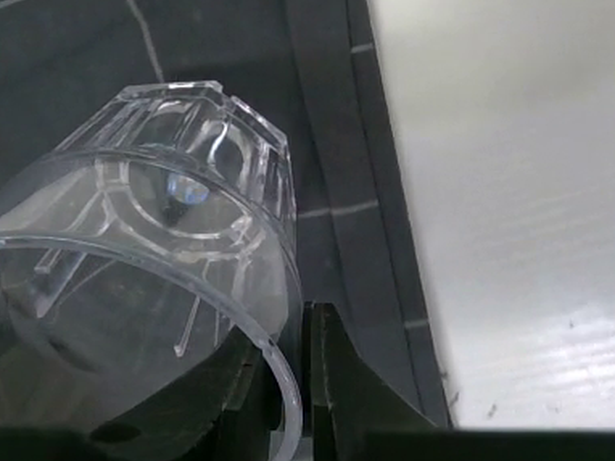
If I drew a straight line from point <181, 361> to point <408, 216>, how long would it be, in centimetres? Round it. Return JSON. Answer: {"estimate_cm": 8}
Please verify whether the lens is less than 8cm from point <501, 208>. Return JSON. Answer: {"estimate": false}
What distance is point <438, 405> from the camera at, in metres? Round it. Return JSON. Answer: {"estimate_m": 0.21}
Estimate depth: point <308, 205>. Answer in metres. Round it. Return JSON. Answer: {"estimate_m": 0.20}
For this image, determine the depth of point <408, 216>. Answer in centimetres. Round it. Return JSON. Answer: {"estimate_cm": 20}
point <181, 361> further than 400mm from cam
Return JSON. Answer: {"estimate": false}
